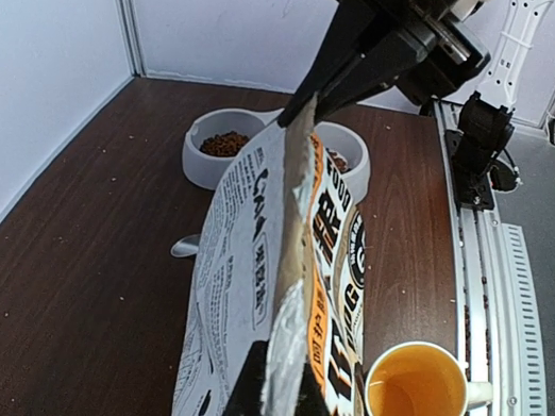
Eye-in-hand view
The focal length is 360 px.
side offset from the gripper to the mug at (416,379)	Right by 138mm.
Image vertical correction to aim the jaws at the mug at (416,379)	Down.
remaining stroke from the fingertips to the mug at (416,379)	120mm.
